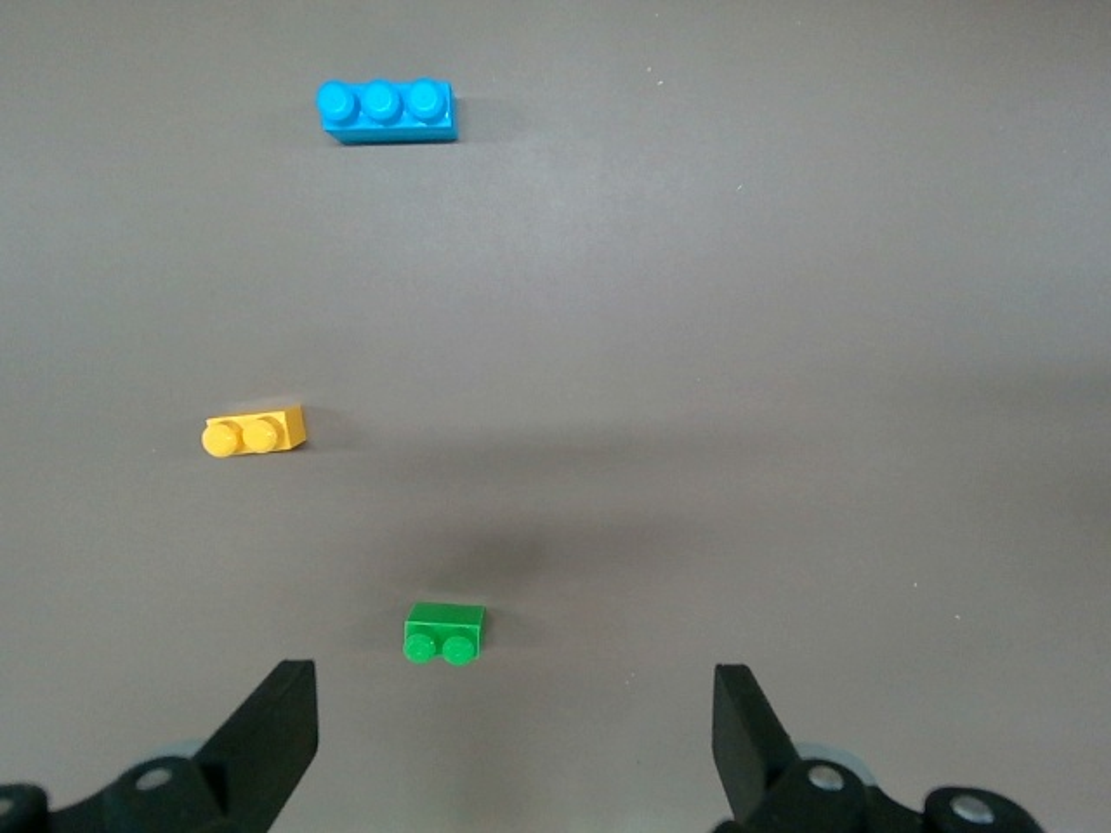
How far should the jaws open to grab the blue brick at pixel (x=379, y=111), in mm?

46mm

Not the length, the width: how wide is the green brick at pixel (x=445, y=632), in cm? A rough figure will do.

6cm

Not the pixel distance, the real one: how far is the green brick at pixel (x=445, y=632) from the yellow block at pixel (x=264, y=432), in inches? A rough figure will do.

9in

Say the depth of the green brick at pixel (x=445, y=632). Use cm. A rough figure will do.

56cm

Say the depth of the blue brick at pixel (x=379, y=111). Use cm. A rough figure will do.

48cm

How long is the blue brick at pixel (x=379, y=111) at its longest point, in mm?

95mm

